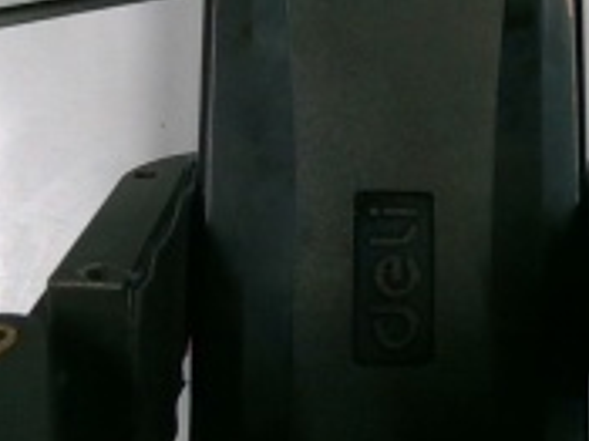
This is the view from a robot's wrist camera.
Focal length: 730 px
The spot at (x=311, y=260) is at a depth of 8.0 cm.
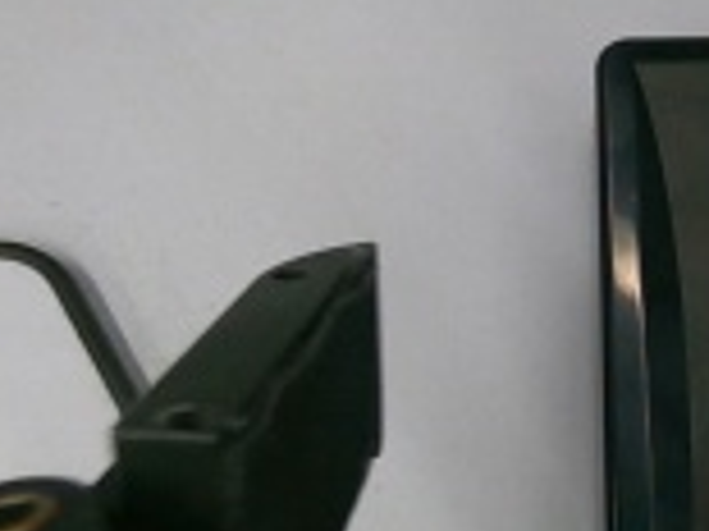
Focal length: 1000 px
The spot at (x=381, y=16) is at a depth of 21.3 cm.
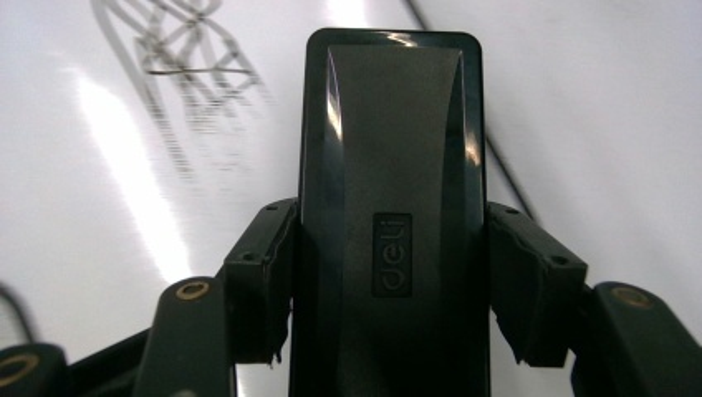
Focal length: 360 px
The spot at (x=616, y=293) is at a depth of 6.0 cm.
